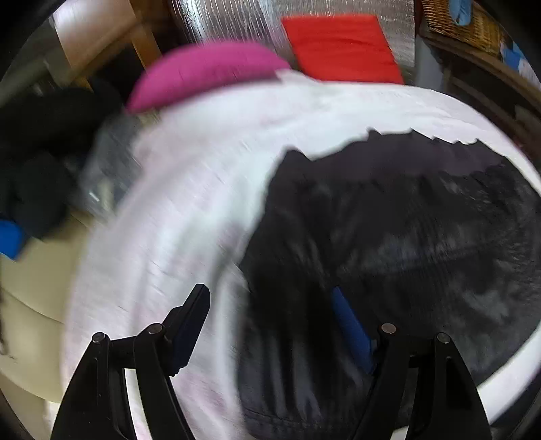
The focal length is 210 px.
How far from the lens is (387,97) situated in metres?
0.39

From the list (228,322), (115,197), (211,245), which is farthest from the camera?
(115,197)

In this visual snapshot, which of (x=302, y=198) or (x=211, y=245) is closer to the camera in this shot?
(x=302, y=198)

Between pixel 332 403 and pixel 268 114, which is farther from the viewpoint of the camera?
pixel 268 114

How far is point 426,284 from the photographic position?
119 millimetres

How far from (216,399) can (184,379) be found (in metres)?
0.04

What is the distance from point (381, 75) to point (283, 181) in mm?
656

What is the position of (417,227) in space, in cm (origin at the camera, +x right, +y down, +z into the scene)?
(13.3, -0.4, 15.2)

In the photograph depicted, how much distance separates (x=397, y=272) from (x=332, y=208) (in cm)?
8.4

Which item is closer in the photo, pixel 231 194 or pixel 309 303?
pixel 309 303

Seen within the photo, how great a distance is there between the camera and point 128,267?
27.1cm

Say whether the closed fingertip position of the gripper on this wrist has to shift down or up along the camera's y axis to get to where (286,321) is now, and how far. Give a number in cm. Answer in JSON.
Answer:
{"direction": "down", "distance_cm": 2.8}

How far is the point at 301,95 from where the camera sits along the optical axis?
40.2 cm

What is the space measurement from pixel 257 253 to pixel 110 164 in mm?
416

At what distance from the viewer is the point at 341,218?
0.584 ft

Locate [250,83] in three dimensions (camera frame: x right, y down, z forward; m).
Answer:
(-0.044, -0.349, 0.397)

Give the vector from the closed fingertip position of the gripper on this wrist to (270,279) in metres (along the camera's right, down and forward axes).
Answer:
(0.001, 0.002, 0.030)

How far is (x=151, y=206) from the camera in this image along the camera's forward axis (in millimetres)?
340

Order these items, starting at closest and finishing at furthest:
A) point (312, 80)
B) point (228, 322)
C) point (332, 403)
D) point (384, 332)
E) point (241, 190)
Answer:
1. point (384, 332)
2. point (332, 403)
3. point (228, 322)
4. point (241, 190)
5. point (312, 80)

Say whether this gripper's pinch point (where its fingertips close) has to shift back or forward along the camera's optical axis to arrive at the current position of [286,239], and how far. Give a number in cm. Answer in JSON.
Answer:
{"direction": "forward", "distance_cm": 4.3}

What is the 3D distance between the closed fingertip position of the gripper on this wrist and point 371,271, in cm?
8.0

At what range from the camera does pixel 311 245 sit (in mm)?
165

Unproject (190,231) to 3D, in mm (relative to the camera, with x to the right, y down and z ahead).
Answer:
(-108, 0, 271)

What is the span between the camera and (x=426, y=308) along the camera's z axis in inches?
4.28

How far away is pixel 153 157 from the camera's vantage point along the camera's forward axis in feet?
1.46

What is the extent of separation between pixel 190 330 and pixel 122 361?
3.6cm

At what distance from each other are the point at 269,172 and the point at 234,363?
256 millimetres
